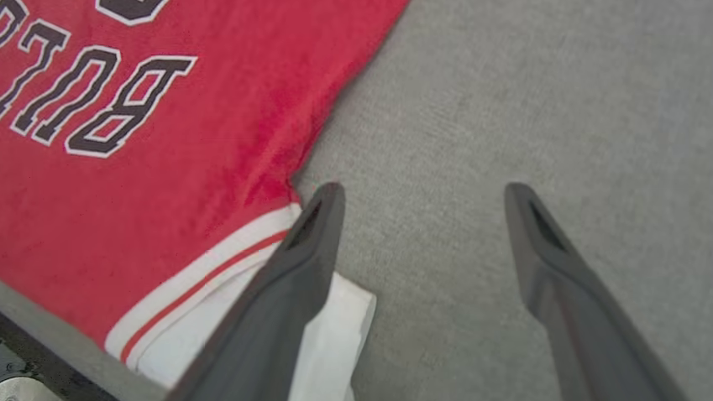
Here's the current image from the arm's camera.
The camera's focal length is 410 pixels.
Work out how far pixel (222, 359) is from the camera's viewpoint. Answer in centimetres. 6.7
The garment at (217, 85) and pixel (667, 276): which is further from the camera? garment at (217, 85)
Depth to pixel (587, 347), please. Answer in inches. 2.5
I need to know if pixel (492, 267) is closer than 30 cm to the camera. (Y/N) Y
